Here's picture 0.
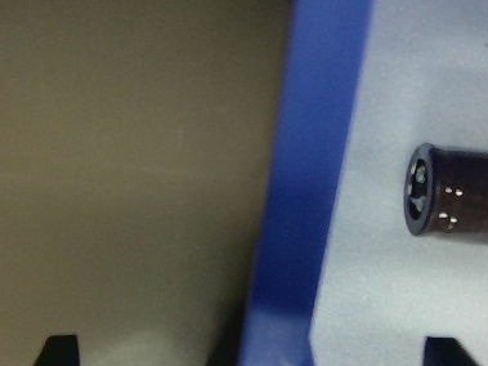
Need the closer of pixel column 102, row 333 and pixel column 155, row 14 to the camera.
Pixel column 155, row 14.

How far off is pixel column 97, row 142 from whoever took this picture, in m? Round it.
0.22 meters.

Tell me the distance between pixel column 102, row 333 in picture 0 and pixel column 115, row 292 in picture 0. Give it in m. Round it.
0.02 meters.

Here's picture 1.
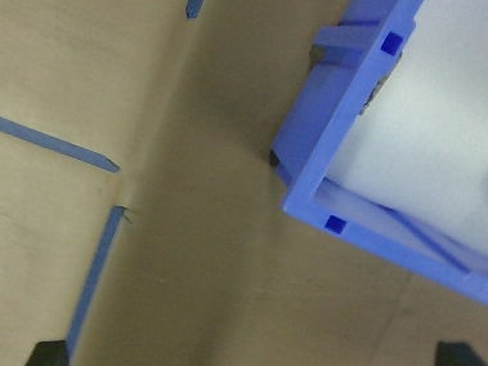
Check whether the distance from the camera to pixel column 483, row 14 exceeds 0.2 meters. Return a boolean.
True

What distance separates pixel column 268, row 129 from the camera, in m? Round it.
0.43 meters.

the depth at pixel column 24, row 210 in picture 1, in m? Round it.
0.42 meters.

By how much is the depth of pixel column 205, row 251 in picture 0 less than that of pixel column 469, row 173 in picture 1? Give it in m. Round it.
0.22 meters.

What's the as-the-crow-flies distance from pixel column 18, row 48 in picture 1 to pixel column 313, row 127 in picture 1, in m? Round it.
0.21 meters.

